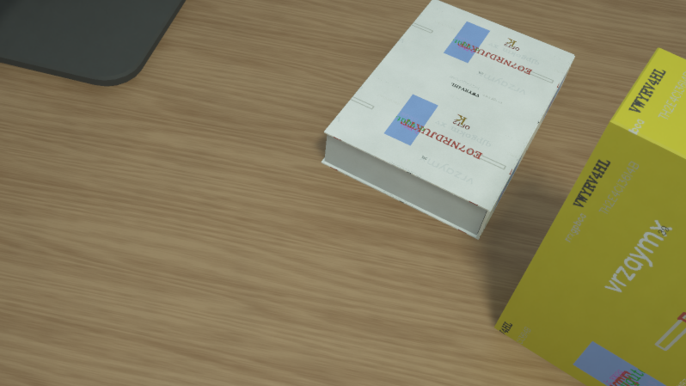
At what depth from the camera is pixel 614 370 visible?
14.78 inches

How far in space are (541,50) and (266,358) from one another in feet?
1.03

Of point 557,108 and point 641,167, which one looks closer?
point 641,167

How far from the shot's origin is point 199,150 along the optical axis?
48.4 cm

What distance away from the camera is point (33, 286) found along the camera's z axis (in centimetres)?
40.9

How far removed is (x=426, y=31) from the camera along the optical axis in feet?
1.75

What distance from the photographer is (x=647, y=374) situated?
36.1cm

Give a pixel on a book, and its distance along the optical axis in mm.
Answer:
(448,115), 480 mm

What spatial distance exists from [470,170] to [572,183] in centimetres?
9.1

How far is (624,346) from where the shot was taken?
0.36 meters

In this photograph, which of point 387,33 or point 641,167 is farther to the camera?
point 387,33

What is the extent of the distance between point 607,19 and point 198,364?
463 mm

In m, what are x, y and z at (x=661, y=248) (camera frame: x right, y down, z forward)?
(0.138, 0.024, 0.302)

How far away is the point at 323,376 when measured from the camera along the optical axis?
1.280 ft

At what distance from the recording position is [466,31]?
21.20 inches

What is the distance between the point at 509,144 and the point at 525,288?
12.6 cm

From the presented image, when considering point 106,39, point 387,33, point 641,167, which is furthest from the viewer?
point 387,33

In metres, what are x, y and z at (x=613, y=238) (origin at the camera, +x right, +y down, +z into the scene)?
(0.122, 0.021, 0.315)
